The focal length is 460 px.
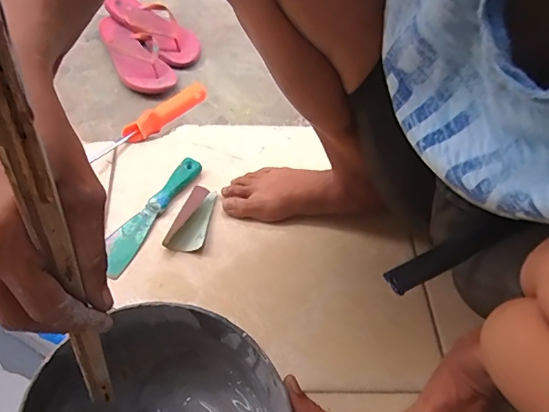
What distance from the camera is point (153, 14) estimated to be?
0.98 metres

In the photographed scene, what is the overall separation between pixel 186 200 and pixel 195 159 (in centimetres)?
8.3

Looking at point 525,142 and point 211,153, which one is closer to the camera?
point 525,142

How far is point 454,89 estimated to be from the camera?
11.10 inches

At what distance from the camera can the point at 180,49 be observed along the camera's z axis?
0.98m

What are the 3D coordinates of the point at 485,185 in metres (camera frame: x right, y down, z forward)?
(0.103, -0.009, 0.249)

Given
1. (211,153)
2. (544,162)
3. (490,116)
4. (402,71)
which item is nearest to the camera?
(544,162)

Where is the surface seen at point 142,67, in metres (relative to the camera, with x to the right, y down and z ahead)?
(-0.269, -0.275, 0.903)

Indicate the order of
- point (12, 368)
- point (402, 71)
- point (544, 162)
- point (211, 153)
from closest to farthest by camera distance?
point (544, 162) → point (402, 71) → point (12, 368) → point (211, 153)

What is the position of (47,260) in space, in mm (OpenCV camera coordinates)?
(-101, 24, 187)

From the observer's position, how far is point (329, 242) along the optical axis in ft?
2.01

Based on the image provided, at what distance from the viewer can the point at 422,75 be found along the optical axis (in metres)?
0.29

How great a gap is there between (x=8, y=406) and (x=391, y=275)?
395mm

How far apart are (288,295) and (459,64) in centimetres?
35.2

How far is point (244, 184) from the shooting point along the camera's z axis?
63.2cm

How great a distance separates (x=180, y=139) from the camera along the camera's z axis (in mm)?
683

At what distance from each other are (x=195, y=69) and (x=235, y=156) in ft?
1.19

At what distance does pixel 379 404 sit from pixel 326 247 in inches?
7.87

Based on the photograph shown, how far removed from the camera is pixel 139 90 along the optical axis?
0.88 m

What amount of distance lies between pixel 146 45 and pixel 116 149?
0.42 metres

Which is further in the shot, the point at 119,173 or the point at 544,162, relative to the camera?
the point at 119,173

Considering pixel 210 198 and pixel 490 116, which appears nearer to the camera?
pixel 490 116

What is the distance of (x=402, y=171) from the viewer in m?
0.45
